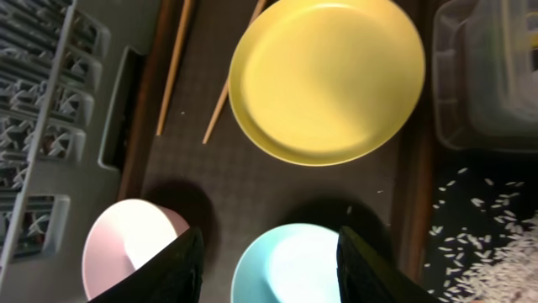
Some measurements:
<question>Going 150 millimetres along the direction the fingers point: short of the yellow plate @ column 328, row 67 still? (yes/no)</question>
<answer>Yes</answer>
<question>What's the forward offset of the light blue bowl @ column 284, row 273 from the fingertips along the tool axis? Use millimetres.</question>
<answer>Close to 113 millimetres.</answer>
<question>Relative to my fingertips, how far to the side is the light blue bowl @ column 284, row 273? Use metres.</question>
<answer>About 0.016 metres right, I think.</answer>
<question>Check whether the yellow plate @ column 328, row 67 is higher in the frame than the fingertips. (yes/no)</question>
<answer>Yes.</answer>
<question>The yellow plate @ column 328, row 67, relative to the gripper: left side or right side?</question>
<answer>I'd say right.</answer>
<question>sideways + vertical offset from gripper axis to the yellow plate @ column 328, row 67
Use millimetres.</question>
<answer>It's 60 millimetres right and 33 millimetres up in the gripper's frame.</answer>
